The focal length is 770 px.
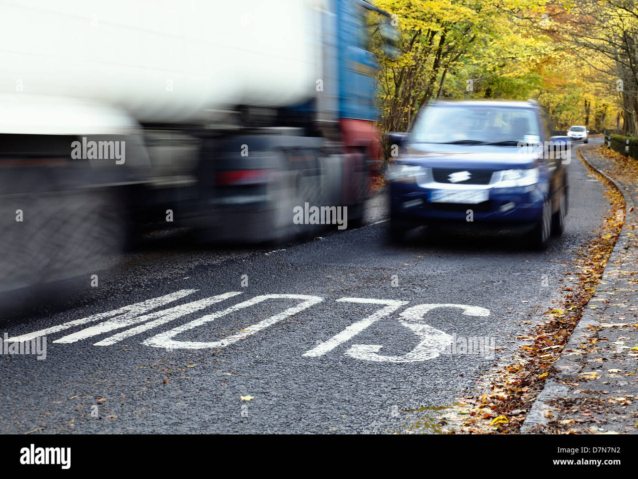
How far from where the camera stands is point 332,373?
16.0 ft

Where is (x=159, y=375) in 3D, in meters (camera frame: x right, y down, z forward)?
(-1.00, 0.85, 4.81)

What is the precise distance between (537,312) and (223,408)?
11.3 ft

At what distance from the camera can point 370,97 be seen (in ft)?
42.7

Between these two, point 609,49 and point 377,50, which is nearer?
point 377,50

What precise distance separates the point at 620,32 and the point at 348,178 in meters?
22.8

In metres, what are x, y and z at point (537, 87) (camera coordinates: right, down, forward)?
(13.21, -9.14, 46.38)

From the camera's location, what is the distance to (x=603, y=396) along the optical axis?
13.8 ft

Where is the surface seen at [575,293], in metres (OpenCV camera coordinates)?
(2.47, 0.52, 7.39)

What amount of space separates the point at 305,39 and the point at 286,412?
7017 millimetres

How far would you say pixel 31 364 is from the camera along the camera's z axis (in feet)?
16.5

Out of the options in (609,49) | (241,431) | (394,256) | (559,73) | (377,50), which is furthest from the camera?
(559,73)

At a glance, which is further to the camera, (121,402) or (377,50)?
(377,50)

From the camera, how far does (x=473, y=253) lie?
9.72 metres

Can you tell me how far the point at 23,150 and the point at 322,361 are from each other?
2.74m

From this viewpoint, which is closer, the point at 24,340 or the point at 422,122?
the point at 24,340

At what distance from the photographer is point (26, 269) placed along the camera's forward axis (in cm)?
591

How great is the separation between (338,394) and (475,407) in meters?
0.79

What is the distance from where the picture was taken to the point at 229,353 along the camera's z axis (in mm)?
5282

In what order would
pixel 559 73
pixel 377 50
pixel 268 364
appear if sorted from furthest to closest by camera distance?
1. pixel 559 73
2. pixel 377 50
3. pixel 268 364

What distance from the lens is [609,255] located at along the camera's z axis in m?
9.49

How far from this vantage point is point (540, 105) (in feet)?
37.3

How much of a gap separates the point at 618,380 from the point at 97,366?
127 inches
